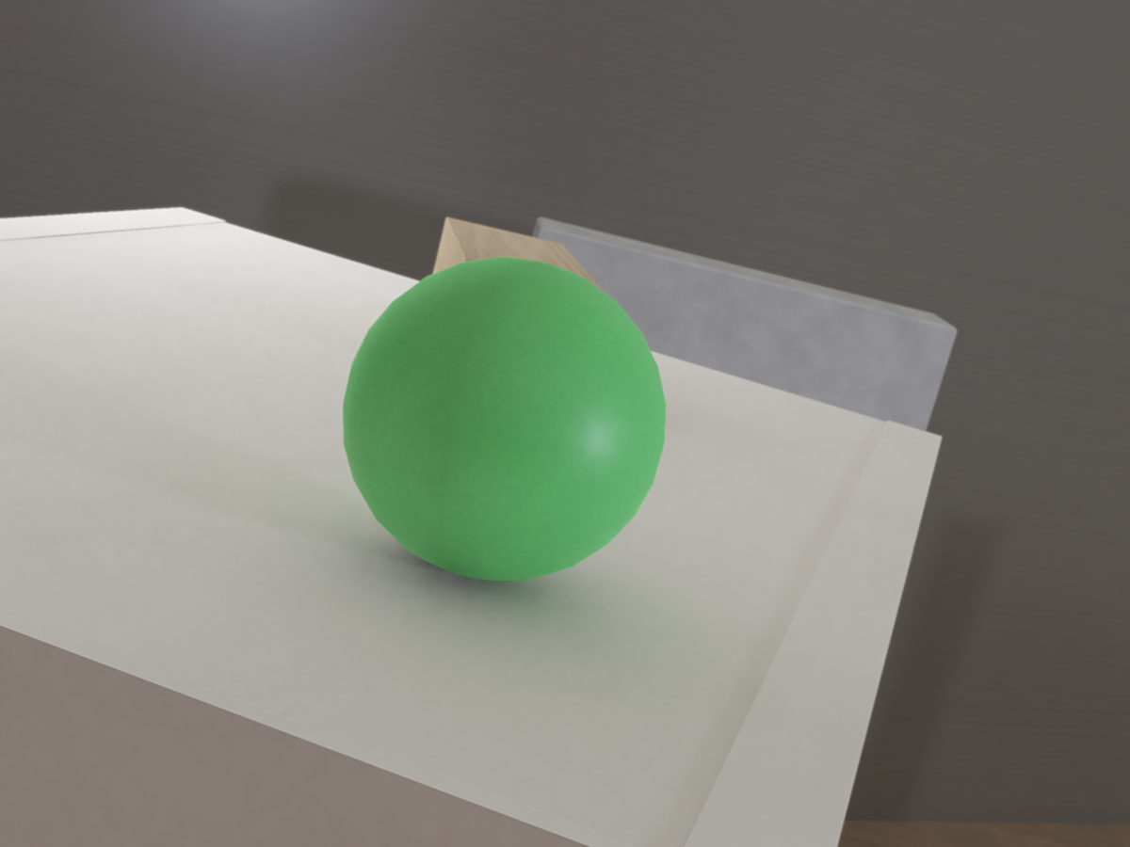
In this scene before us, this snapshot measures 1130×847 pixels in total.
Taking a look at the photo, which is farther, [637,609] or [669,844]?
[637,609]

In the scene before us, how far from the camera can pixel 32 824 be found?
0.187 m

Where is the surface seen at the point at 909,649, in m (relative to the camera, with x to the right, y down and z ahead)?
(0.865, 0.569, 3.985)

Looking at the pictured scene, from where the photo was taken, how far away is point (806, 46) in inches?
131.25

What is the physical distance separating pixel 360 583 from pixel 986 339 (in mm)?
3699

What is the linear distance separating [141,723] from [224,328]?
0.187 meters

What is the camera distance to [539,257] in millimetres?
384

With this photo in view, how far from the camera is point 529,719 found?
19.6 cm

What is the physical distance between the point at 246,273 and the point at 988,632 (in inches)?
152.59

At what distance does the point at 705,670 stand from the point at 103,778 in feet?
0.281

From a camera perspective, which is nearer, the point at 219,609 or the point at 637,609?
the point at 219,609

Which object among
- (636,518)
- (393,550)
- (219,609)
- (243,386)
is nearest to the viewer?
(219,609)

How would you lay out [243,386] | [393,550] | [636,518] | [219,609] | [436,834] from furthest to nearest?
[243,386], [636,518], [393,550], [219,609], [436,834]

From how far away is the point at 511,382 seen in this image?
0.214 meters

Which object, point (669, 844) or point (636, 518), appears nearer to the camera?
point (669, 844)

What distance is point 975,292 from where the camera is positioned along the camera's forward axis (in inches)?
146.17

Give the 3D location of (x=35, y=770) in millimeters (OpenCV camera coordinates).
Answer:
(-62, 41, 186)

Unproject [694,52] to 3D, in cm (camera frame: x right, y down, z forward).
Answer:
(26.4, -75.8, 323.6)

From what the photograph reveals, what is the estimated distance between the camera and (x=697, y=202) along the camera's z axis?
10.983ft

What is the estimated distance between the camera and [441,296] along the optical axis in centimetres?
22.3

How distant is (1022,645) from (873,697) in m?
4.106

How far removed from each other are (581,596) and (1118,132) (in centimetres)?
379.0

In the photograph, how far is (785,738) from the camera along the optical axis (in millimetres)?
209
